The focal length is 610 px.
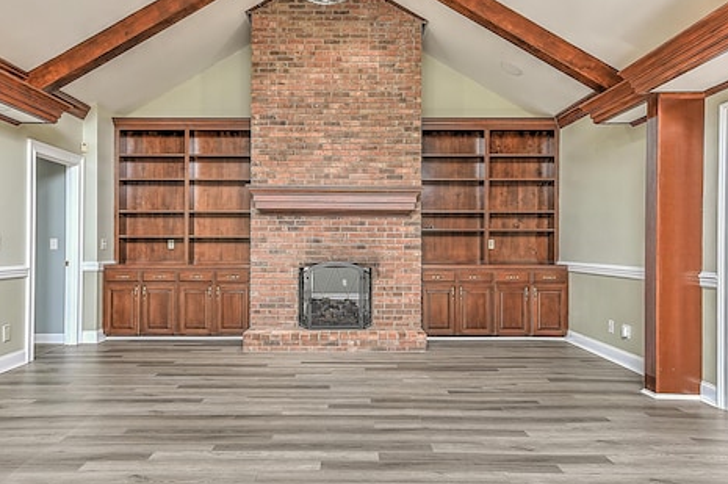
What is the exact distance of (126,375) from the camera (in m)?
5.12

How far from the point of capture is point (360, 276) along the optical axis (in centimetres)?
661

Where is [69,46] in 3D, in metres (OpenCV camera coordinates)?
(-2.48, -1.64, 5.13)

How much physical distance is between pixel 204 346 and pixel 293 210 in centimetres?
175

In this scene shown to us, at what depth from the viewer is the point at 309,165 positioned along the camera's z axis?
6.59 metres

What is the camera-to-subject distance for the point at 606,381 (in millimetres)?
5046

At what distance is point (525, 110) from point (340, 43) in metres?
2.41

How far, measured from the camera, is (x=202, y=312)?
7.13 meters

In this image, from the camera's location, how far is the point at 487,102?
24.6 ft

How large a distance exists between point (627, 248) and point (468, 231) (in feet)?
7.03

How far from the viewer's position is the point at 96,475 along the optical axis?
9.33 ft

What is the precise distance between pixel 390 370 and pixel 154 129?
13.7 feet

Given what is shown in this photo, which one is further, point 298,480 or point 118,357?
point 118,357

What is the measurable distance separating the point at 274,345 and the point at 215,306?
1167 mm

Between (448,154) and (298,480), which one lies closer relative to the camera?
(298,480)

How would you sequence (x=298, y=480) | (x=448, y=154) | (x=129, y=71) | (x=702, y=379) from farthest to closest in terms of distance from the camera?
(x=448, y=154)
(x=129, y=71)
(x=702, y=379)
(x=298, y=480)

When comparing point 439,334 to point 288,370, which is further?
point 439,334

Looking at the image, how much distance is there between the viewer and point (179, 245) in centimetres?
747

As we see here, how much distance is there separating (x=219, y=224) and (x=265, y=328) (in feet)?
5.42

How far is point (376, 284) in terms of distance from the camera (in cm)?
664

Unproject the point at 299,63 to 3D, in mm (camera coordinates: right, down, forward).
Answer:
(-697, -1929, 6661)

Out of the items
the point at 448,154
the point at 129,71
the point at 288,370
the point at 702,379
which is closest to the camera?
the point at 702,379

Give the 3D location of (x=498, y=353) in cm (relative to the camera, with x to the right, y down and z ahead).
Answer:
(138, 114, 633)
